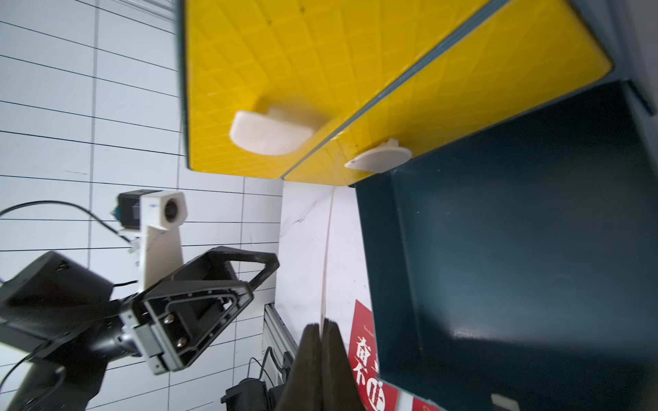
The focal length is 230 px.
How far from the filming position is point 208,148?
141 millimetres

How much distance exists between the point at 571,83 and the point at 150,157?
0.709m

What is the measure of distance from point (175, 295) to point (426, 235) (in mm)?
240

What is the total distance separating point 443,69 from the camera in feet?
0.268

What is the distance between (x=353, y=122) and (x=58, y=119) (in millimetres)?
701

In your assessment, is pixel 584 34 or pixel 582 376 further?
pixel 582 376

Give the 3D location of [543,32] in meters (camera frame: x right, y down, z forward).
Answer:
(0.065, -0.048, 0.067)

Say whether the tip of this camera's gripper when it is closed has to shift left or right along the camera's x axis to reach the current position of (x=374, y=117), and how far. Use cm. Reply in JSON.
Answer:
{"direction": "right", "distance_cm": 2.5}

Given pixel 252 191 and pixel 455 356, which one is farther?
pixel 252 191

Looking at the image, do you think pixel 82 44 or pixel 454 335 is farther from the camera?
pixel 82 44

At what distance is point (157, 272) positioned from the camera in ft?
0.725

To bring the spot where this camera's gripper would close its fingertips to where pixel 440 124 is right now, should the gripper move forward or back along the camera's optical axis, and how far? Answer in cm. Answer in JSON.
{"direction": "forward", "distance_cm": 2.6}

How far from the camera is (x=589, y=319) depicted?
0.467ft

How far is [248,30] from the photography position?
0.218ft

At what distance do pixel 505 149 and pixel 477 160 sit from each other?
0.069 feet

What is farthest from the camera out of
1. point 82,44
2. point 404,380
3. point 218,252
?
point 82,44

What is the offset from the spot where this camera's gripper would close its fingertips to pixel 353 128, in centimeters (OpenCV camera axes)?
(1.7, -8.9, 2.6)

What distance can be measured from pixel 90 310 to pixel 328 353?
10.08 inches

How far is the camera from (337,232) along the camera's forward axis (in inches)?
15.91

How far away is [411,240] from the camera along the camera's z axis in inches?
10.11

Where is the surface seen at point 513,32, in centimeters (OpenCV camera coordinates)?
(5.7, -4.8, 6.7)

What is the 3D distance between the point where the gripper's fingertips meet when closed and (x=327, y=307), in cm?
34.4

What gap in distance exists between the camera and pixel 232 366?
2.294 ft

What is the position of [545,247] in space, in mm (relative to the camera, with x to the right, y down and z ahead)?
(158, 27, 161)

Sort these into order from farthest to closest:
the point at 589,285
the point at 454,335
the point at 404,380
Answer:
the point at 454,335, the point at 404,380, the point at 589,285

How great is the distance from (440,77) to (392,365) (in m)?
0.231

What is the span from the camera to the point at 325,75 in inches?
3.32
